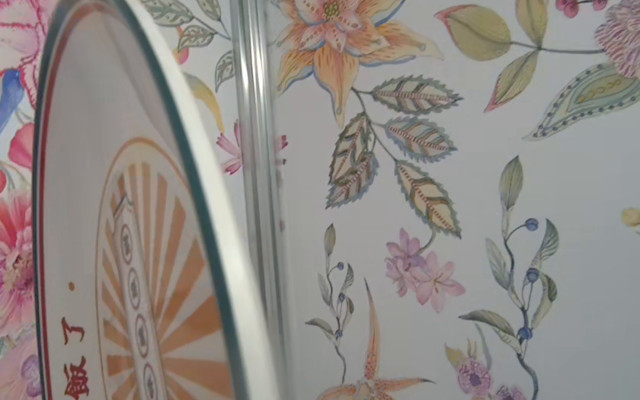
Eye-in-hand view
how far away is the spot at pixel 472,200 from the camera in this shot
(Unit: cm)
The distance between the lens and the spot at pixel 472,200 is 56.4cm.
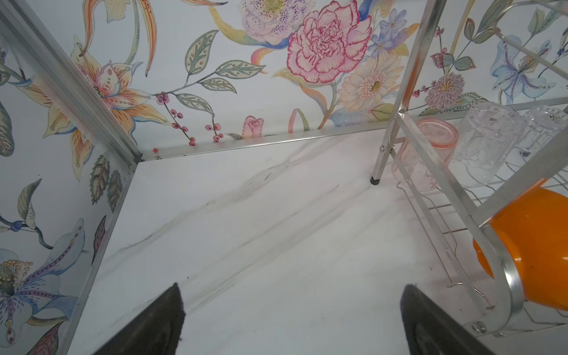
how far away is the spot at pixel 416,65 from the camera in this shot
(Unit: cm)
The distance between the lens and the spot at pixel 416,65 is 24.6cm.
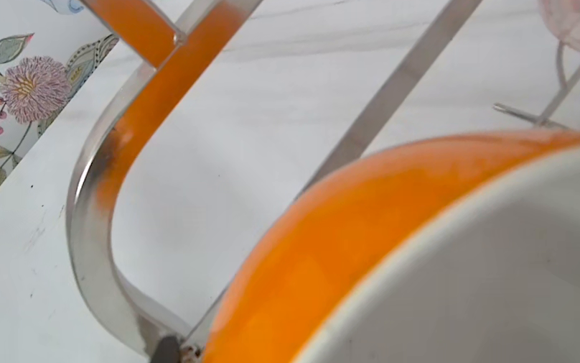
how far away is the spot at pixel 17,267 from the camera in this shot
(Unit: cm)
The distance between the lens and the spot at pixel 17,267 is 43.6cm.
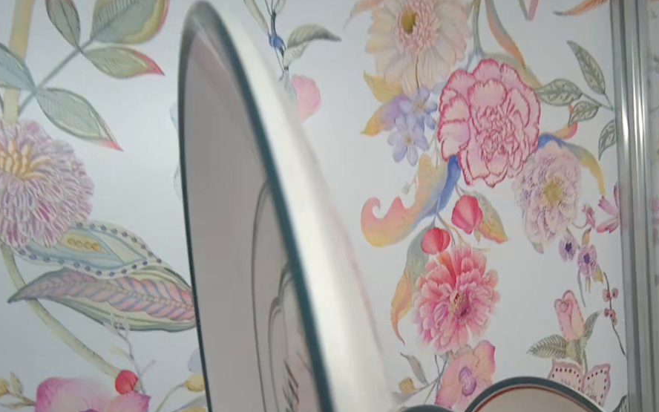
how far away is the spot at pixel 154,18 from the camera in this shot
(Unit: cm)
The distance between the lens and the spot at pixel 154,18 is 50.3cm.
